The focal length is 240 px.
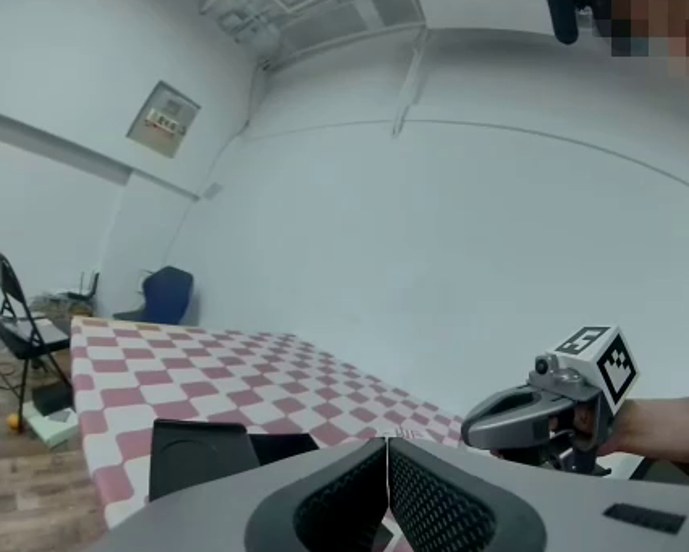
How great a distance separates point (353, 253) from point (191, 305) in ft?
5.422

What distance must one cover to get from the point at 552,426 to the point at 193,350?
0.877 metres

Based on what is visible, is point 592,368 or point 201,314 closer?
point 592,368

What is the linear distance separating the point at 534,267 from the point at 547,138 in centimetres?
68.7

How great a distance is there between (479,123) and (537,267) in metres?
0.824

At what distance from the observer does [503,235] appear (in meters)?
0.903

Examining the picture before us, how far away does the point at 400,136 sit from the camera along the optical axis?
51.33 inches

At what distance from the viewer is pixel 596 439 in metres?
0.121

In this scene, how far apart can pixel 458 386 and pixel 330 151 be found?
154.7 centimetres

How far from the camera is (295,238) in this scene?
1516 mm

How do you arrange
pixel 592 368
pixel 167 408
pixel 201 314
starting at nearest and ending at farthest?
pixel 592 368 → pixel 167 408 → pixel 201 314

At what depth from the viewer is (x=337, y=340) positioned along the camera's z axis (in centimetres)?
120.2

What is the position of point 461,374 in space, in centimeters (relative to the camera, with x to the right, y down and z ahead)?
(47.3, 39.8, 86.3)

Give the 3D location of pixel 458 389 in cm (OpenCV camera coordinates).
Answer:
(46.0, 46.0, 85.4)

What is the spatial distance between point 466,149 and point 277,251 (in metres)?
1.227

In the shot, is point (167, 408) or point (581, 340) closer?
point (581, 340)

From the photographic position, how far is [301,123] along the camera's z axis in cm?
182.6

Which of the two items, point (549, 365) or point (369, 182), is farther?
point (369, 182)

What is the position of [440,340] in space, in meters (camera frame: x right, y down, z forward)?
(0.400, 0.268, 0.941)

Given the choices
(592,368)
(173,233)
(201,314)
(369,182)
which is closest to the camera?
(592,368)

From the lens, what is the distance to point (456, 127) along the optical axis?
114.0cm

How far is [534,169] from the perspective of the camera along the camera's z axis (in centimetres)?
89.0

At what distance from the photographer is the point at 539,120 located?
92.2 cm
